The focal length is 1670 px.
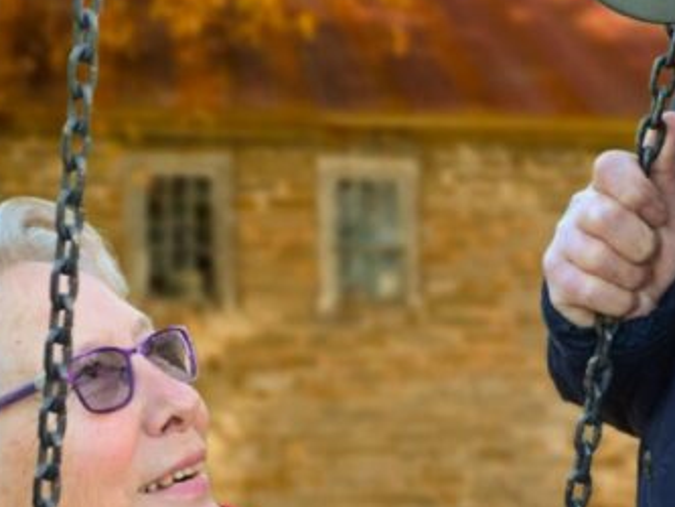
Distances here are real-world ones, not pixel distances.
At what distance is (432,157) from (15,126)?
360 centimetres

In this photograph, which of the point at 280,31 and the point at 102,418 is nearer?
the point at 102,418

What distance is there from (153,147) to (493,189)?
9.95ft

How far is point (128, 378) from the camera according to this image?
240 centimetres

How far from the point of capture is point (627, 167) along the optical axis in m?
2.20

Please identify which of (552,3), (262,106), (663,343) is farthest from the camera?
(552,3)

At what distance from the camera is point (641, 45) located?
16.4m

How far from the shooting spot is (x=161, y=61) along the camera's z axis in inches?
577

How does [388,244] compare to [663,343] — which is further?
[388,244]

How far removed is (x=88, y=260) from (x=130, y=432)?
1.03ft

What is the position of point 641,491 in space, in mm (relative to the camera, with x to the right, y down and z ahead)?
(437, 343, 2366)

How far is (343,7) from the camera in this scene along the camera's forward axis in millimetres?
15559

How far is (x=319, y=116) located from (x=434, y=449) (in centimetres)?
319

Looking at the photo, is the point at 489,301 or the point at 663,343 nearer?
the point at 663,343

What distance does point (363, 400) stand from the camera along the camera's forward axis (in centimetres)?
1502

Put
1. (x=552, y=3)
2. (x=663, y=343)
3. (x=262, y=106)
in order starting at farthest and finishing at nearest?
(x=552, y=3)
(x=262, y=106)
(x=663, y=343)

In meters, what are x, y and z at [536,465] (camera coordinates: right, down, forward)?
(1.83, 1.96, 15.30)

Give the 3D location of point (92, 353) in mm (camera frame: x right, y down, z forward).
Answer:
(-345, 143, 2406)

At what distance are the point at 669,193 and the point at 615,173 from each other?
110 millimetres

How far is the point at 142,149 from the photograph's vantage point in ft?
48.2

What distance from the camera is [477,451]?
15177 mm

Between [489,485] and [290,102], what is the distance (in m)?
3.92

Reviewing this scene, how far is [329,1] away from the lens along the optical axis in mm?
15877
